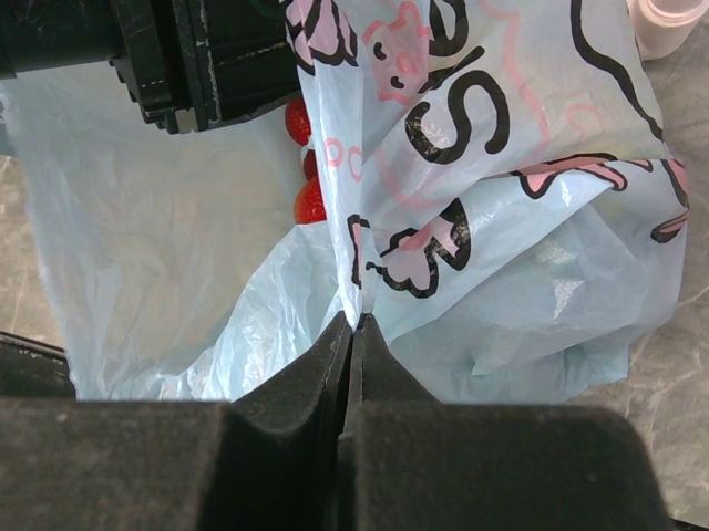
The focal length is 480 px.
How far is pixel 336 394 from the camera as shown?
0.085 meters

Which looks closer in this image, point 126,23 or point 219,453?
point 219,453

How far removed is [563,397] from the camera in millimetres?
264

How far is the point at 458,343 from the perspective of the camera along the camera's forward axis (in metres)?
0.194

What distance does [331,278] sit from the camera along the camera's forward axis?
15.5cm

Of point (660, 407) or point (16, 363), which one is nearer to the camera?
point (660, 407)

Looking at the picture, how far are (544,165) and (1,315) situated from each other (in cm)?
45.4

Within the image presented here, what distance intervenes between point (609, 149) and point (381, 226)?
97mm

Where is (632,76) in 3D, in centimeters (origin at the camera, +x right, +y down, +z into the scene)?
(11.0, -7.5, 18.4)

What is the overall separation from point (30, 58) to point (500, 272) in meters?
0.171

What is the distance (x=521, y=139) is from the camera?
17.0 centimetres

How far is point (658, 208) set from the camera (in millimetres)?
180

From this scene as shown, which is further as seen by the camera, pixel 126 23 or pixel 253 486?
pixel 126 23

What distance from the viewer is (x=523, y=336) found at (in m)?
0.189

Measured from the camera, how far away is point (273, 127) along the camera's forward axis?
29.9 centimetres

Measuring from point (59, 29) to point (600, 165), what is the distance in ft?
0.607

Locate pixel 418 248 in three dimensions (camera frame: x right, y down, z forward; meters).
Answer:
(0.022, -0.006, 0.163)
